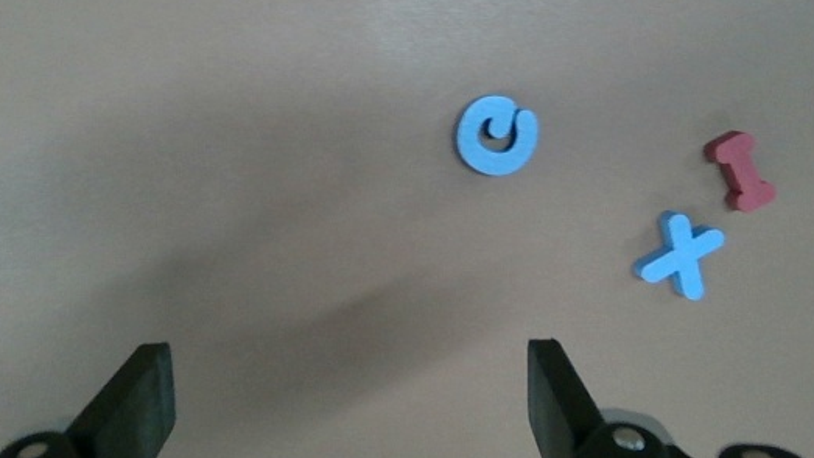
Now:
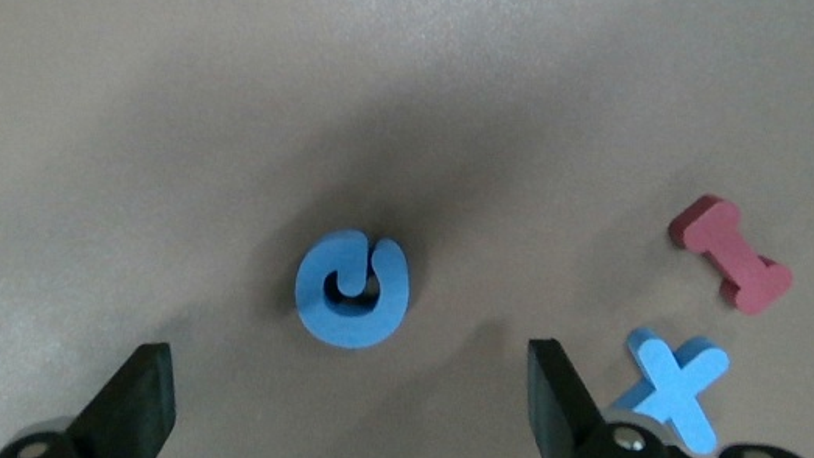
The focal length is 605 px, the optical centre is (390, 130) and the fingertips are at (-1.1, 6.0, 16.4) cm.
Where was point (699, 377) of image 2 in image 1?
[703, 247]
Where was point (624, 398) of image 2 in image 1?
[649, 255]
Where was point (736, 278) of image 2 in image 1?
[741, 186]
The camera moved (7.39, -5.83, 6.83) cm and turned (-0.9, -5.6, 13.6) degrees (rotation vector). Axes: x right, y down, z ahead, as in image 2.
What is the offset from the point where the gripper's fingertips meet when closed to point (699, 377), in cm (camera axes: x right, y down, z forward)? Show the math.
Match in image 1: (703, 247)
Lens distortion: small
With the camera's turn undone = (703, 247) rotated by (0.9, 5.6, -13.6) degrees = (800, 155)
Parallax in y = 155 - 377 = -222 px
Pixels from centre = 155 - 130 = 25 px
Depth = (focal length · move down - pixels from centre · move ahead) / parallax = (605 · (-5.83) - 25 · 6.83) / (-222) = (-3527.15 - 170.75) / (-222) = -3697.9 / (-222) = 16.7 cm
Right of the camera = (x - centre x) · depth / focal length = (699 - 390) · 16.7 / 605 = 8.5 cm
Down from the camera = (y - centre y) · depth / focal length = (377 - 130) · 16.7 / 605 = 6.8 cm
Offset = (right, down, depth) - fingertips = (8.5, 6.8, 16.7) - (-1.1, 6.0, 16.4) = (9.6, 0.8, 0.3) cm
Between the fingers? no
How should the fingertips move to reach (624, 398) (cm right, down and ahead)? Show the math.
Match in image 1: (649, 255)
Lens distortion: small
With the camera's turn undone = (649, 255) rotated by (0.9, 5.6, -13.6) degrees = (744, 177)
Parallax in y = 177 - 398 = -221 px
Pixels from centre = 177 - 130 = 47 px
Depth = (focal length · move down - pixels from centre · move ahead) / parallax = (605 · (-5.83) - 47 · 6.83) / (-221) = (-3527.15 - 321.01) / (-221) = -3848.16 / (-221) = 17.4 cm
Right of the camera = (x - centre x) · depth / focal length = (624 - 390) · 17.4 / 605 = 6.7 cm
Down from the camera = (y - centre y) · depth / focal length = (398 - 130) · 17.4 / 605 = 7.7 cm
Offset = (right, down, depth) - fingertips = (6.7, 7.7, 17.4) - (-1.1, 6.0, 16.4) = (7.8, 1.7, 1.0) cm
Between the fingers? no
